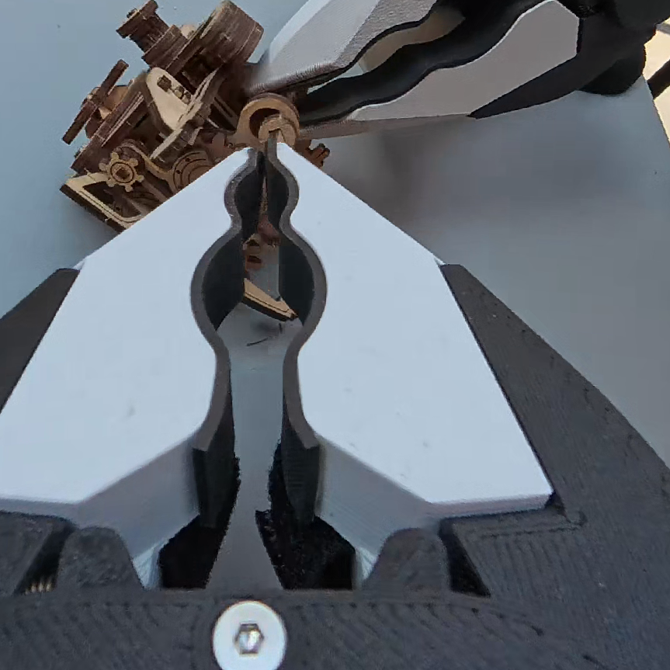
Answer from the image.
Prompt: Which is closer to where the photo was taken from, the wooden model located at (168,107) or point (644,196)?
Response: The wooden model located at (168,107)

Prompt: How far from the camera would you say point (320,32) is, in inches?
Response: 5.8 in

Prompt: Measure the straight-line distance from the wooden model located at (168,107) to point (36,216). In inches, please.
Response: 2.5 in

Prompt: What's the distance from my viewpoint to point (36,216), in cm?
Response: 17.5 cm

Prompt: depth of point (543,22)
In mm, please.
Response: 174 mm

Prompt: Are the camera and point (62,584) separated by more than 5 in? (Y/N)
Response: N

